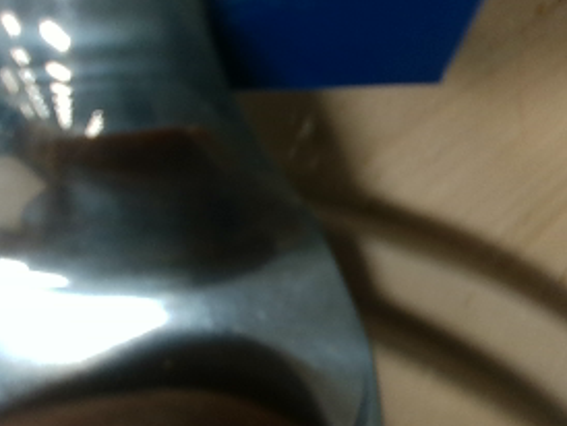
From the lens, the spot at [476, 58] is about 3.3in away.
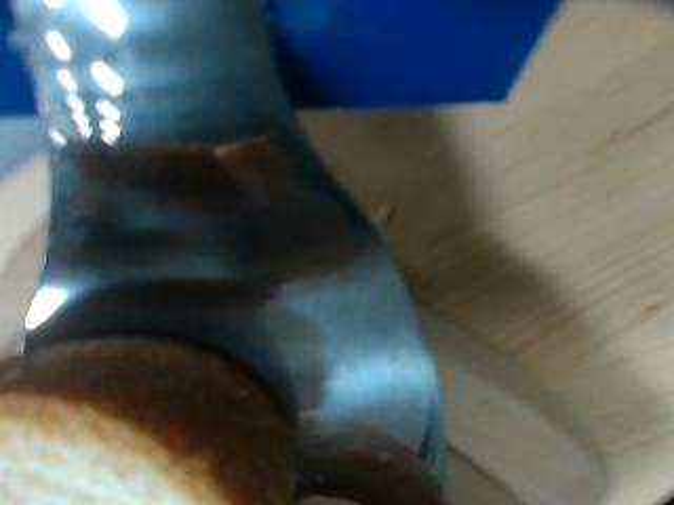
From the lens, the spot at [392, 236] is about 4.0in away.
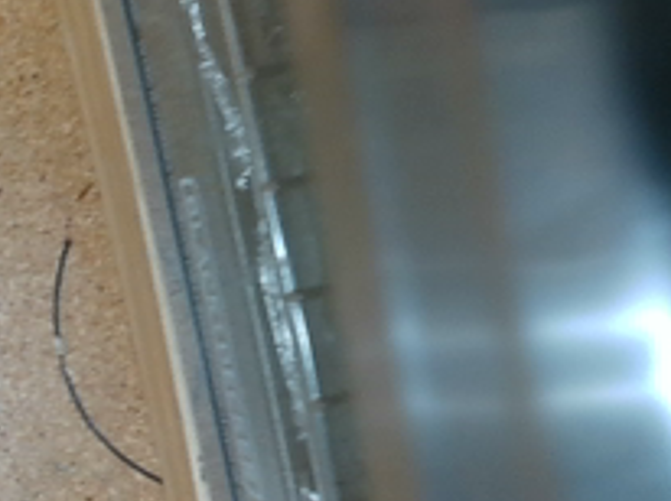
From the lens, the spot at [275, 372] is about 8.4in away.
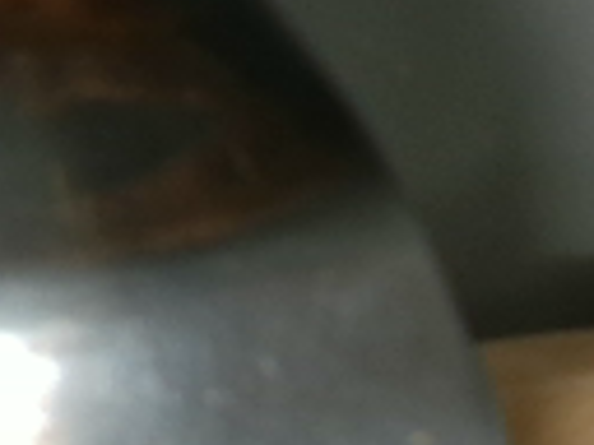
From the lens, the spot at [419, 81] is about 4.2in away.
